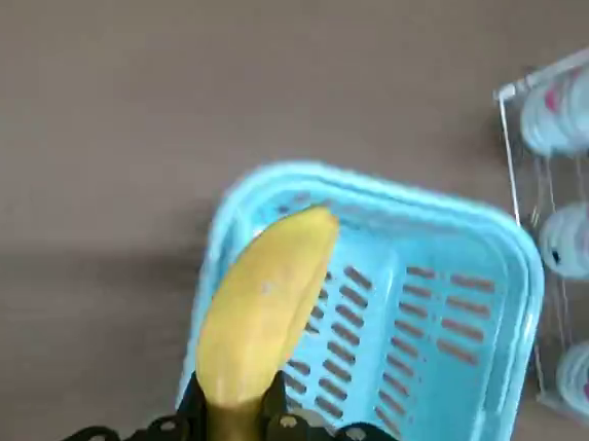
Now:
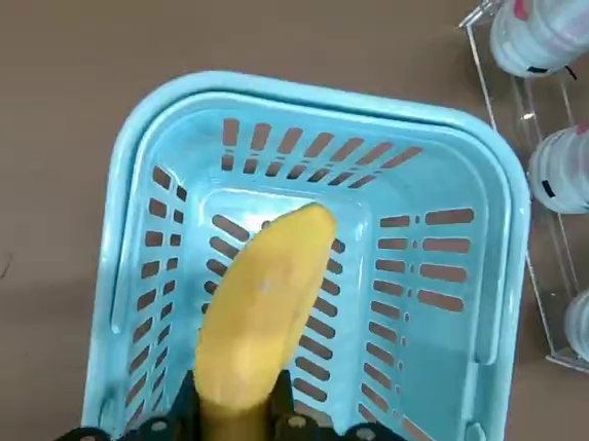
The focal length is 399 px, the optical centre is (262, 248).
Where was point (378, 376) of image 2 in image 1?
[392, 404]
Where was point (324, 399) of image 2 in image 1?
[340, 416]
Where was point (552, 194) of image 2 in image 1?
[559, 263]
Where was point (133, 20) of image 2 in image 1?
[207, 67]
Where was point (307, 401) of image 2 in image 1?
[325, 417]
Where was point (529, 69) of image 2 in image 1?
[551, 152]
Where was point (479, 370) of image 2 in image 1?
[486, 417]
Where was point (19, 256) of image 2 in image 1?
[87, 268]
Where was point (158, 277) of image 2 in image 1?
hidden
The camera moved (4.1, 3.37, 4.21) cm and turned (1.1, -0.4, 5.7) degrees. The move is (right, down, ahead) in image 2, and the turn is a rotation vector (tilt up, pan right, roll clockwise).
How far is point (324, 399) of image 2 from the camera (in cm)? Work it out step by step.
In image 1: (340, 416)
Lens distortion: small
Corrected for the turn = (340, 416) rotated by (-1.1, 0.4, -5.7) degrees = (360, 417)
Disparity in x = 360 - 324 = 36 px
Pixels from centre = 360 - 262 = 98 px
Depth = (focal length * move right - pixels from centre * move ahead) / disparity = (399 * 4.1 - 98 * 4.21) / 36 = (1635.9 - 412.58) / 36 = 1223.32 / 36 = 34.0 cm
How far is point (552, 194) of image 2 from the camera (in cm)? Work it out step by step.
In image 1: (559, 263)
Lens distortion: small
Corrected for the turn = (559, 263) rotated by (-1.1, 0.4, -5.7) degrees = (564, 241)
Disparity in y = 241 - 194 = 47 px
Pixels from centre = 241 - 248 = -7 px
Depth = (focal length * move down - pixels from centre * move ahead) / disparity = (399 * 3.37 - (-7) * 4.21) / 47 = (1344.63 - (-29.47)) / 47 = 1374.1 / 47 = 29.2 cm
